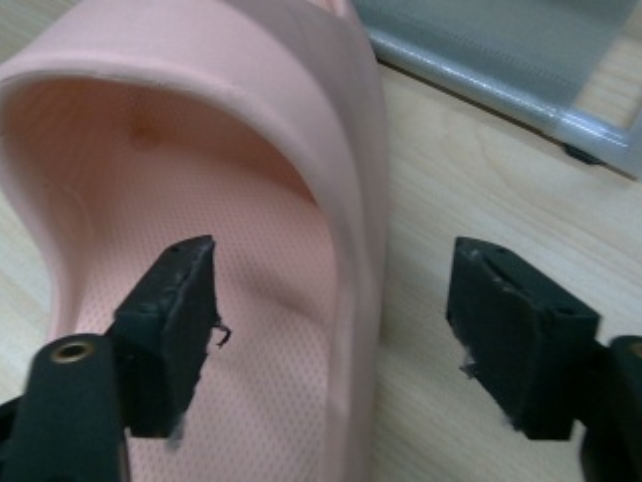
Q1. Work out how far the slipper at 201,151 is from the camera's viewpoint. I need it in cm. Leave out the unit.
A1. 16.1

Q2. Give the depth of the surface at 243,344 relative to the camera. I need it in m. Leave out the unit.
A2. 0.134

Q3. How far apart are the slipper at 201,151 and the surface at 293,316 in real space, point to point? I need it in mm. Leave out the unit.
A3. 71

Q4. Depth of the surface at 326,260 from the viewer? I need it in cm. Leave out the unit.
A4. 15.0

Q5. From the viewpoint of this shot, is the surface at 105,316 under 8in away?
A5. yes

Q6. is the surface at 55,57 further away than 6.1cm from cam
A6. yes

